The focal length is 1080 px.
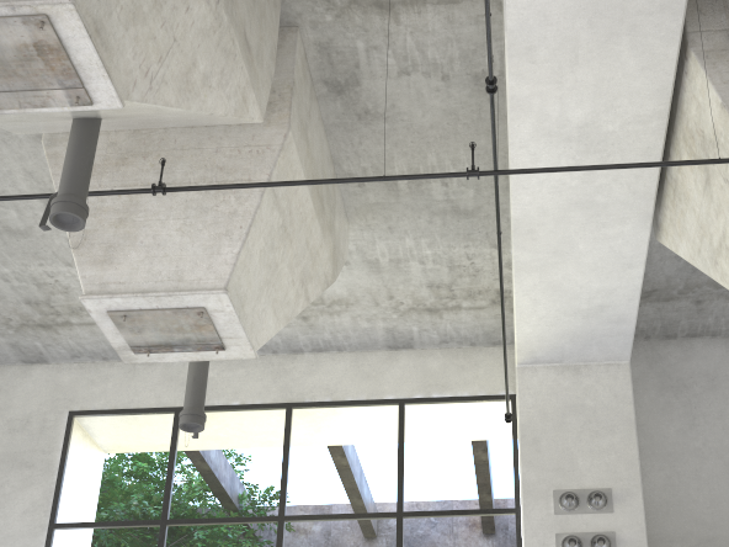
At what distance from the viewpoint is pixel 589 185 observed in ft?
33.7

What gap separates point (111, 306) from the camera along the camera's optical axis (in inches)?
337

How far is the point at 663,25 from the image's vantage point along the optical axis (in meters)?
8.58

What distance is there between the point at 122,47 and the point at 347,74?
4043 millimetres

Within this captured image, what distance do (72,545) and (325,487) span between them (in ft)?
128

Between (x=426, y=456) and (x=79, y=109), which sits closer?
(x=79, y=109)

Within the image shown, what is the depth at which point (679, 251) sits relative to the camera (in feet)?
34.4

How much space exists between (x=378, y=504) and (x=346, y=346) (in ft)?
62.6

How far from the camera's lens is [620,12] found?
8507mm

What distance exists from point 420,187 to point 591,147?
235cm

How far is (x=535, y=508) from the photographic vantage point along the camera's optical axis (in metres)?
12.2

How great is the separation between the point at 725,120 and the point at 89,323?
346 inches

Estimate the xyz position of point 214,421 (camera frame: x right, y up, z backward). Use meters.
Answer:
(-3.82, -3.83, -28.04)

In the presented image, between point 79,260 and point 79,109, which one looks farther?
point 79,260

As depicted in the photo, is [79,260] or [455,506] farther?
[455,506]

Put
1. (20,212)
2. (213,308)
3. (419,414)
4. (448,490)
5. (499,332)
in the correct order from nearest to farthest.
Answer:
(213,308)
(20,212)
(499,332)
(419,414)
(448,490)

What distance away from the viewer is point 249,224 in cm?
870

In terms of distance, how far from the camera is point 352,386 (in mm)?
14351

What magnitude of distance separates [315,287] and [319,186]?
3.14 ft

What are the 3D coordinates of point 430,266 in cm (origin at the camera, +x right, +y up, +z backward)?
(79, 8, -1288)

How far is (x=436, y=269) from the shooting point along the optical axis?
12.9 m

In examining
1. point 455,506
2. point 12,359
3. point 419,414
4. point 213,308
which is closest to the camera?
point 213,308

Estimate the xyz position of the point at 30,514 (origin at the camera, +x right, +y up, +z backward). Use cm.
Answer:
(-423, -307, -1398)
